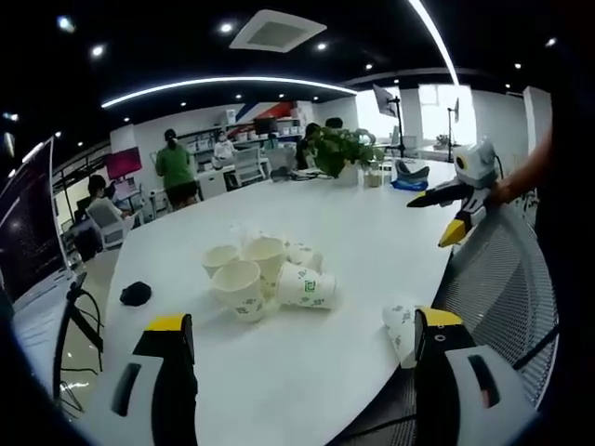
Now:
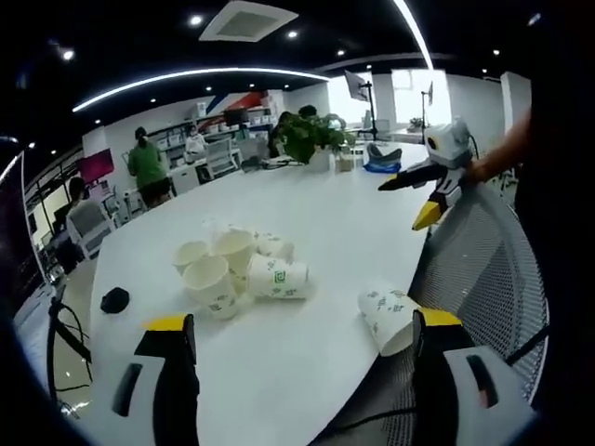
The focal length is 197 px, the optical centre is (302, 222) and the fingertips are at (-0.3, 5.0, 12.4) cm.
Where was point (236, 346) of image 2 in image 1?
[259, 349]
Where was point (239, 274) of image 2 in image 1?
[268, 280]
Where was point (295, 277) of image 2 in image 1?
[324, 287]
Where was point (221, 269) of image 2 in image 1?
[253, 274]
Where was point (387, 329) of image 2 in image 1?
[409, 342]
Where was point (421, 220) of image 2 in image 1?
[447, 237]
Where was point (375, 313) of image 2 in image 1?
[399, 326]
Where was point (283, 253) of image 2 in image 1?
[313, 263]
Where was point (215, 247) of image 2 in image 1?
[245, 252]
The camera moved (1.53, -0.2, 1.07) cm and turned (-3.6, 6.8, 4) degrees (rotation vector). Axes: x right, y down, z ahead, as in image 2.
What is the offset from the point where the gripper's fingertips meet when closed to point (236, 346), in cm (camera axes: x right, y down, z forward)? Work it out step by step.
In image 1: (259, 349)
Lens distortion: too large to triangulate
Estimated depth ≈ 22.4 cm
Right of the camera ≈ -9.1 cm
Down from the camera ≈ 17.2 cm
Offset = (right, down, depth) - fingertips = (-9.1, 17.2, 22.4) - (-0.3, 5.0, 12.4) = (-8.8, 12.2, 10.0) cm
Is that point where the fingertips would close? no
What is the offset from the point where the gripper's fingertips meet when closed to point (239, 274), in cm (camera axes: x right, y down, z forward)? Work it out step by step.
In image 1: (268, 280)
Lens distortion: small
Without the rotation = (268, 280) rotated by (3.6, -6.8, -4) degrees = (248, 271)
Shift in x = 248 - 239 = 9 px, too small to triangulate
Estimated depth ≈ 31.0 cm
Right of the camera ≈ -10.5 cm
Down from the camera ≈ 8.7 cm
Offset = (right, down, depth) - fingertips = (-10.5, 8.7, 31.0) - (-0.3, 5.0, 12.4) = (-10.2, 3.7, 18.6) cm
Is that point where the fingertips would close? no
